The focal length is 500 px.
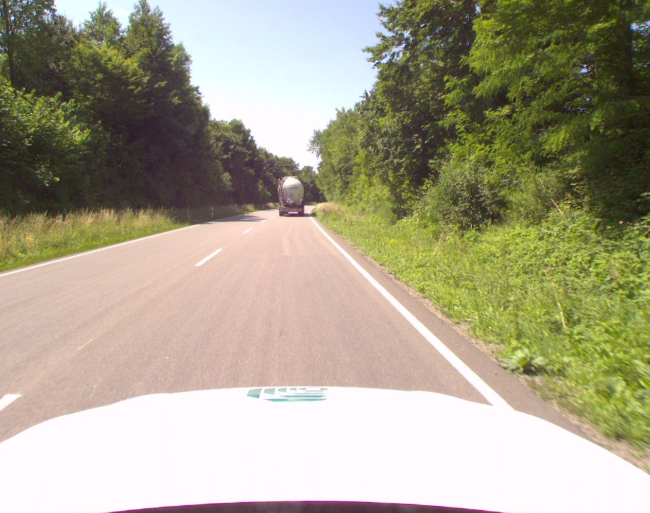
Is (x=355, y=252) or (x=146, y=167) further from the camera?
(x=146, y=167)

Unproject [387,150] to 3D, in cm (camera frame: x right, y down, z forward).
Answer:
(381, -668, 3158)

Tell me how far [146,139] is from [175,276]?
3297 centimetres

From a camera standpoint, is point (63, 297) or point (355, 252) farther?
point (355, 252)

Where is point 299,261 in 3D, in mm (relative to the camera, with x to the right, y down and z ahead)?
(-692, 84, 12667)

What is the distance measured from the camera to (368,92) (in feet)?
109

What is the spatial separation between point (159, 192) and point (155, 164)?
3898 millimetres

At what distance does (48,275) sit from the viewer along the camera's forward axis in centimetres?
996

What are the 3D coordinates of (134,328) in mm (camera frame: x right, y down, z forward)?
(-2356, 855, 6057)

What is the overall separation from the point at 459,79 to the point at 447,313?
1340cm

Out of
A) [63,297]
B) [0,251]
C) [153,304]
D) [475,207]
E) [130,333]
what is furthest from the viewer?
[475,207]

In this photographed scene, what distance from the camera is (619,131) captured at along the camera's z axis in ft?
39.1

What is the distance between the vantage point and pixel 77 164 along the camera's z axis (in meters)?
25.7

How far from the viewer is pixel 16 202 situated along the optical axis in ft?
65.0

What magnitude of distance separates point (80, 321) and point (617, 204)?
985cm

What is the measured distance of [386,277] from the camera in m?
10.1

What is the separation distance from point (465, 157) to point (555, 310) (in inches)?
509

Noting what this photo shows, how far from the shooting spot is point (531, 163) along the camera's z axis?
15955 millimetres

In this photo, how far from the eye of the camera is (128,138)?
120ft

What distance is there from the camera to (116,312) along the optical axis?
684cm

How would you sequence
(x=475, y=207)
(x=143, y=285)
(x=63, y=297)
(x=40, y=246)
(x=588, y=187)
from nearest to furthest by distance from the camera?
(x=63, y=297) < (x=143, y=285) < (x=588, y=187) < (x=40, y=246) < (x=475, y=207)

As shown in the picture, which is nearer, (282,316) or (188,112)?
(282,316)

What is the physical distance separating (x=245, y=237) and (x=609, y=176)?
1328 centimetres
